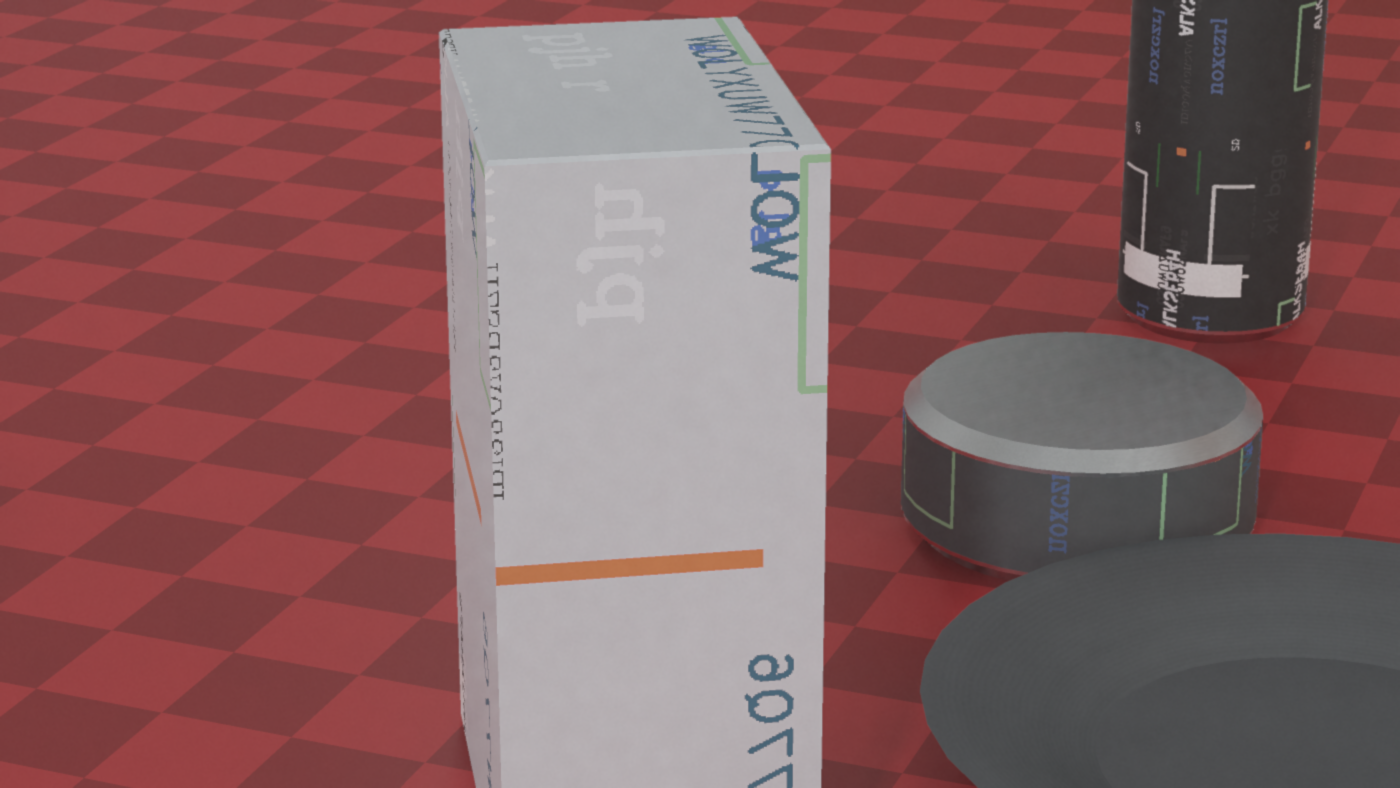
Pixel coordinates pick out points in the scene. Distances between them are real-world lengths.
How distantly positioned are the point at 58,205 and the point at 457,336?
414 millimetres

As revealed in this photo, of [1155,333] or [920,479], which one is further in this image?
[1155,333]

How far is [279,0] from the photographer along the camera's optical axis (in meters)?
1.228

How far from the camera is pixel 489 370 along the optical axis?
535 millimetres

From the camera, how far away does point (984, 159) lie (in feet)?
3.375

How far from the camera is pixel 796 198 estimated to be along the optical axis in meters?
0.532

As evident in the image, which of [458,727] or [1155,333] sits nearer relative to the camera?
[458,727]

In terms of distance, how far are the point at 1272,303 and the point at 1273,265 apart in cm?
1.1

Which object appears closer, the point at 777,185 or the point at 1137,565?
the point at 777,185

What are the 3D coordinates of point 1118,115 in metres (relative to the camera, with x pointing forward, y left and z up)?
(1.077, -0.145, 0.097)

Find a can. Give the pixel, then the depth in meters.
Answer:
[1075,449], 0.703 meters

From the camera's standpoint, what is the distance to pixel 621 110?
0.549 metres

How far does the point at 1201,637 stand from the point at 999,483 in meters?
0.061

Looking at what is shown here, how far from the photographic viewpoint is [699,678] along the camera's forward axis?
562mm

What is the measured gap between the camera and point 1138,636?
0.672 m

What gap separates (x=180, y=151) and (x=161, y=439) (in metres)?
0.257

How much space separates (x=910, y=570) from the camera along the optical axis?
72.5cm

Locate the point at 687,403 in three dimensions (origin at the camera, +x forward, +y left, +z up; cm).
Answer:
(54.2, 0.2, -0.2)
